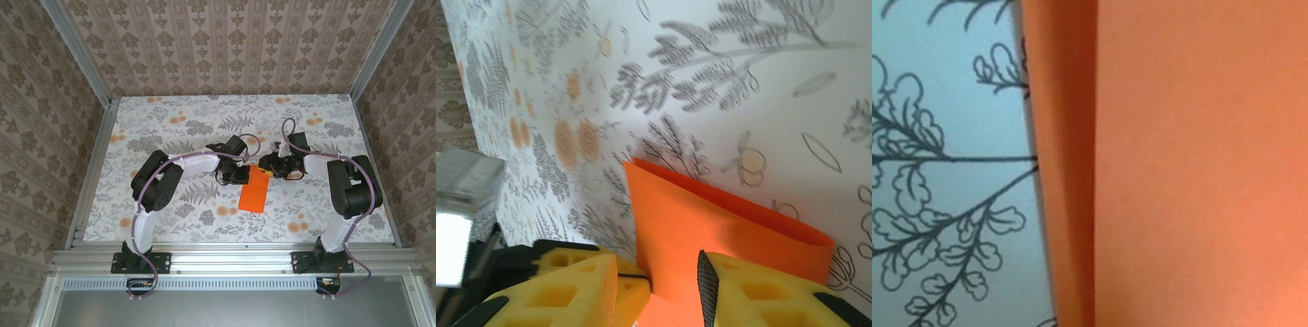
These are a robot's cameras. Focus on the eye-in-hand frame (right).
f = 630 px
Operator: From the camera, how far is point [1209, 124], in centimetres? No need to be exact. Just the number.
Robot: 8
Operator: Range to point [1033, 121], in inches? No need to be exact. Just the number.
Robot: 3
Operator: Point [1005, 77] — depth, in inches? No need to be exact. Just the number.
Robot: 3
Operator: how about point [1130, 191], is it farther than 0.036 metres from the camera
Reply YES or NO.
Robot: YES
